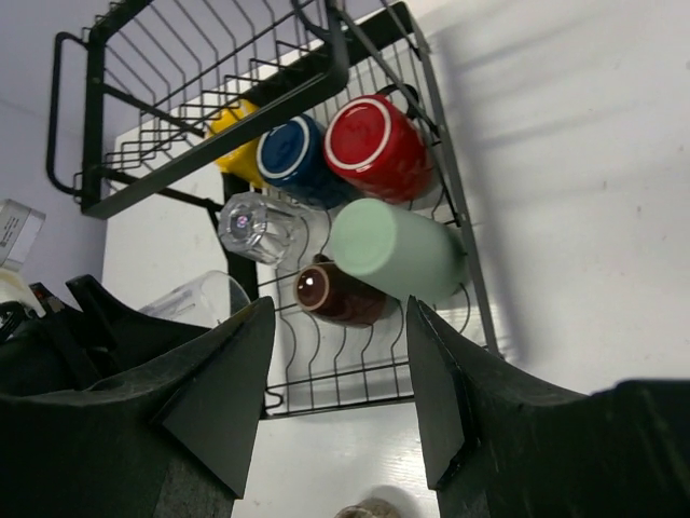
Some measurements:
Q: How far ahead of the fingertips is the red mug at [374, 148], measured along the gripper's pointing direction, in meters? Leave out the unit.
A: 0.238
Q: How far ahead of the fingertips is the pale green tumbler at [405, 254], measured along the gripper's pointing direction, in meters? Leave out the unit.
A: 0.124
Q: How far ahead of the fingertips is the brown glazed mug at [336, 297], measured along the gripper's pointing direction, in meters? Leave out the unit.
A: 0.137
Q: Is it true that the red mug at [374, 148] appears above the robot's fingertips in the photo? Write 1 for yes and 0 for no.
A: 1
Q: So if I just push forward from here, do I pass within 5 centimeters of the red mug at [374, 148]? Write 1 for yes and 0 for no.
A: 0
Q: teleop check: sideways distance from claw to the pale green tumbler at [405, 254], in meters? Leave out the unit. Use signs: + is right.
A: +0.043
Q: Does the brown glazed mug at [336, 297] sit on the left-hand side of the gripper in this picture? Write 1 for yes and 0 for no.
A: 1
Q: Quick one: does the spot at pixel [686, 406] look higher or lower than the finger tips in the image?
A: lower
